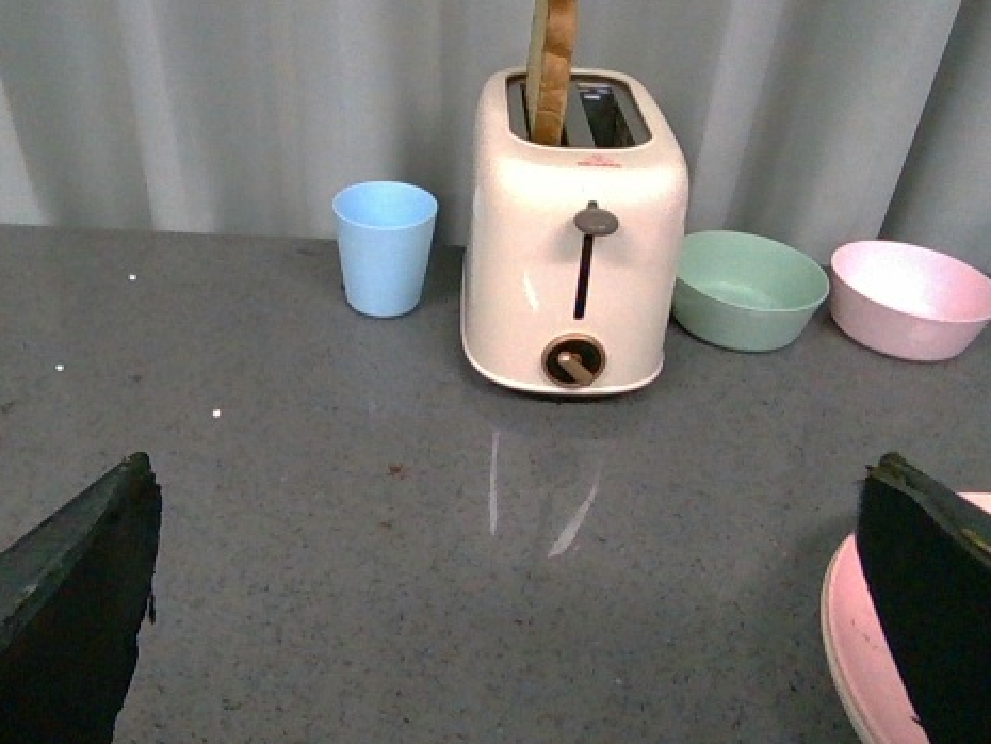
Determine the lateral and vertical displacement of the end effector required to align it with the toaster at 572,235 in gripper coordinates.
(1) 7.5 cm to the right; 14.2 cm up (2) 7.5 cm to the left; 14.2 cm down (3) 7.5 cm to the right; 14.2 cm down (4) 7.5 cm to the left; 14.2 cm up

3

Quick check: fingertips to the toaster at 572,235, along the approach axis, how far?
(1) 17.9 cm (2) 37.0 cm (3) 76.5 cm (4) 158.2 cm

2

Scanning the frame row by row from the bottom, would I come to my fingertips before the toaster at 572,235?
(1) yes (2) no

1

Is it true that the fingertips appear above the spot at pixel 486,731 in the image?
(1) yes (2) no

1

